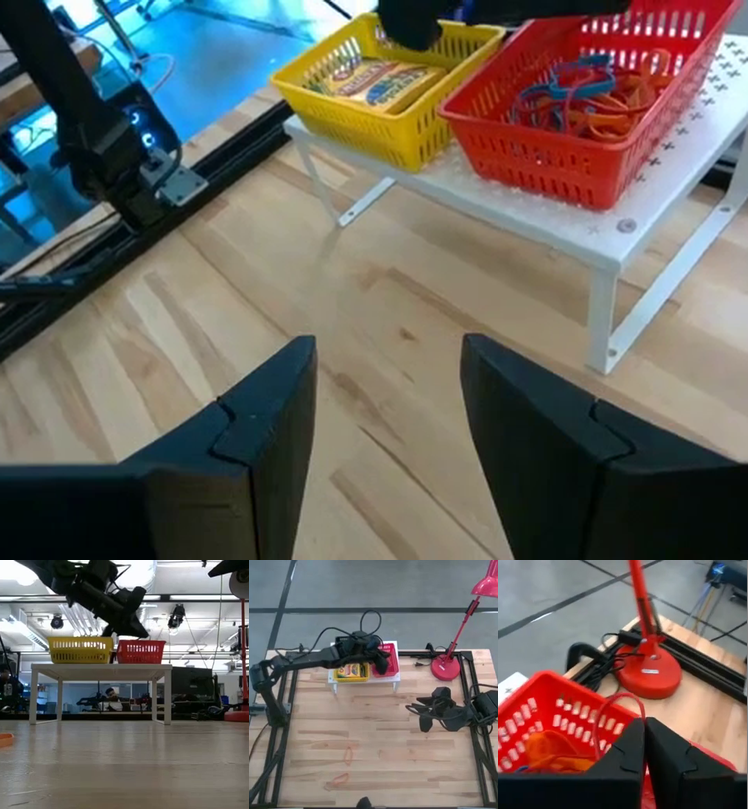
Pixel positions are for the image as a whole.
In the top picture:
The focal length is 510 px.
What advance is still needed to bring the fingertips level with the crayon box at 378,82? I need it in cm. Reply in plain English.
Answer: About 31.6 cm, forward only.
